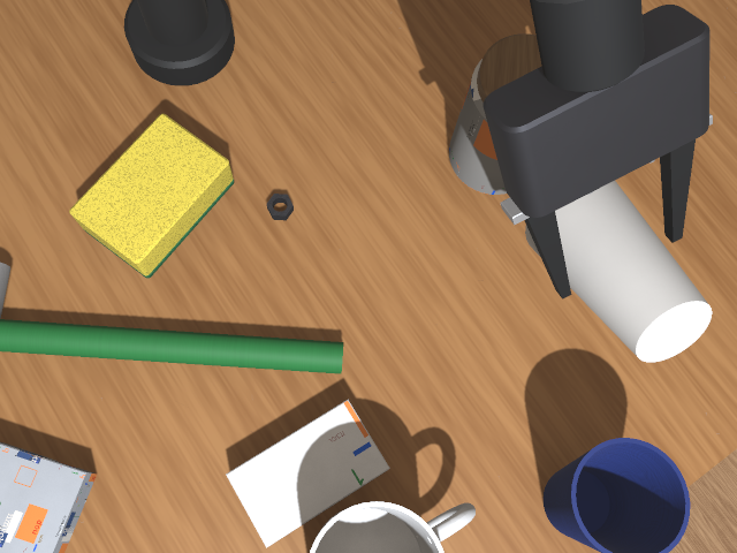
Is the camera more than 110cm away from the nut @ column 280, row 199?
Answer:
No
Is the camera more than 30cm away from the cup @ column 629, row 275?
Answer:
Yes
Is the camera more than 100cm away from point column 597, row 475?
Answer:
No
